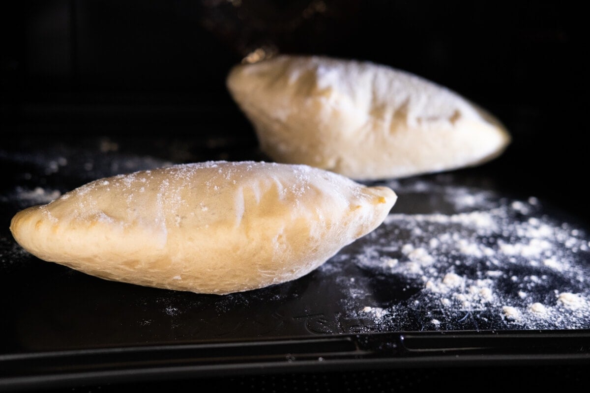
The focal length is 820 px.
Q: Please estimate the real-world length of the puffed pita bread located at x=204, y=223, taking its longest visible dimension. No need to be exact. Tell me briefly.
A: Looks like 16 cm.
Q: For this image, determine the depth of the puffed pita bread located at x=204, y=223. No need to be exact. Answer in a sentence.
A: It's 35 cm away.
